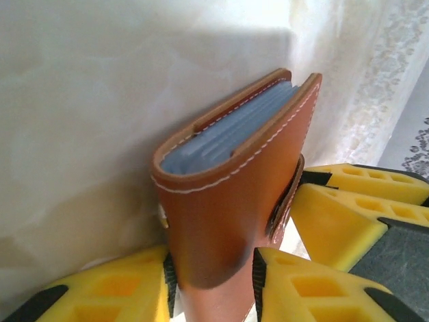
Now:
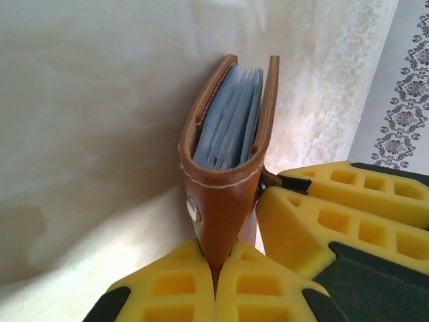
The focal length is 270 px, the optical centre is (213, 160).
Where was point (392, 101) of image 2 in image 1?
[426, 121]
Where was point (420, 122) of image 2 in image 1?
out of view
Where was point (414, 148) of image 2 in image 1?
out of view
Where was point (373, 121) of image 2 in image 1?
[404, 139]
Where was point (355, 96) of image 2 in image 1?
[389, 112]
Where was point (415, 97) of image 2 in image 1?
out of view
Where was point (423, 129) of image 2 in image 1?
out of view
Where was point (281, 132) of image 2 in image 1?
[329, 140]
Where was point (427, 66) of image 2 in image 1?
out of view
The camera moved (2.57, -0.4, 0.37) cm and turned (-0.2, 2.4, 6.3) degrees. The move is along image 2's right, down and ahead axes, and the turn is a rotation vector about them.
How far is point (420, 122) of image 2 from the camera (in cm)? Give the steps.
Same point in image 1: out of view, so can't triangulate
Estimated depth ~ 51.6 cm
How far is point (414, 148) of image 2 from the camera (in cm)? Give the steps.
Same point in image 1: out of view, so can't triangulate
Estimated depth ~ 52.7 cm
